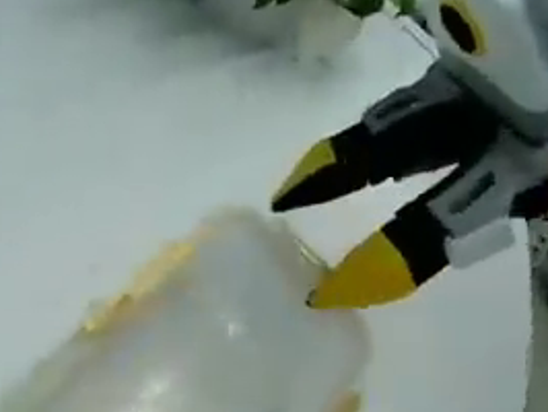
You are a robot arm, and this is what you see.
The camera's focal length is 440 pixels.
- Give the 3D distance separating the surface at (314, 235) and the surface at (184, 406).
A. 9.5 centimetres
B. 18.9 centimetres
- B. 18.9 centimetres
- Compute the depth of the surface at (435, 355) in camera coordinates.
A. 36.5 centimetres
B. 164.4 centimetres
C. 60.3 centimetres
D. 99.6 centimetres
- A. 36.5 centimetres
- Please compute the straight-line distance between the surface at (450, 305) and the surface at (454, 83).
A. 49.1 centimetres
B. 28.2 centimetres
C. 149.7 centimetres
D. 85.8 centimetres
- B. 28.2 centimetres
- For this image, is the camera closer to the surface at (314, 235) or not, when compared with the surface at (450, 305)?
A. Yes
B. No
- A. Yes
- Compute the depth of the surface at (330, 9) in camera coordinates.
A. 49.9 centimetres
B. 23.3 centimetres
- A. 49.9 centimetres
